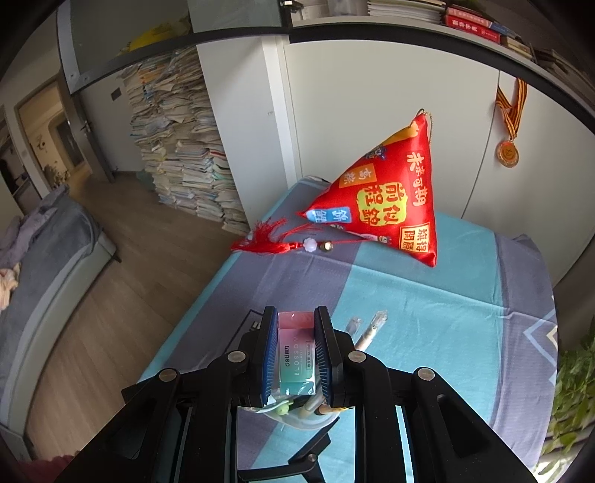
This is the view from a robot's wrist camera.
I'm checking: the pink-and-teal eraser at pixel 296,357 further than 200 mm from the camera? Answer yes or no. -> No
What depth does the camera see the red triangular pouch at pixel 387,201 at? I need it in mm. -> 257 mm
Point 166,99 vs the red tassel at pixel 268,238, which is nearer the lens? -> The red tassel at pixel 268,238
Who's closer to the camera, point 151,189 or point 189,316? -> Point 189,316
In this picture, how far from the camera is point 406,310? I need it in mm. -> 263 mm
